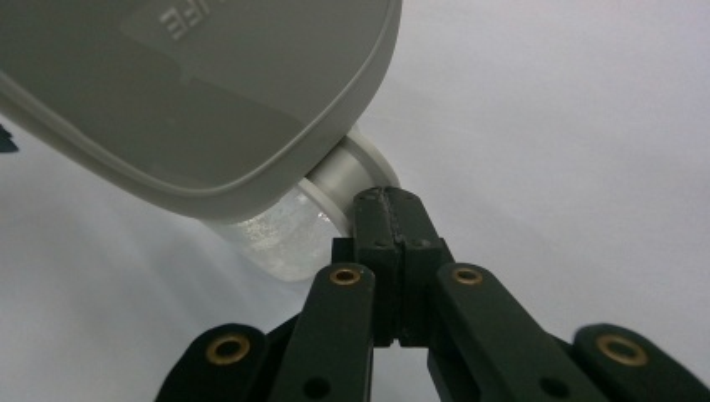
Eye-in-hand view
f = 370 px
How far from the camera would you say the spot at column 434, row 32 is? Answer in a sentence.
It's roughly 25.1 cm from the lens.
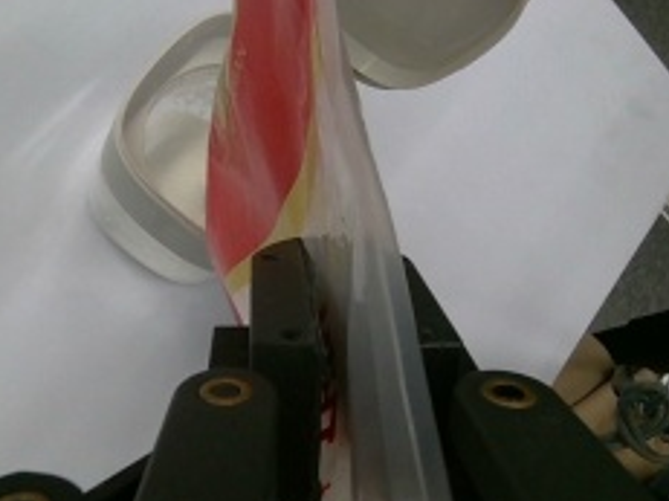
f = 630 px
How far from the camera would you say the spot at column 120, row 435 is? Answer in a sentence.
It's roughly 27.1 cm from the lens.
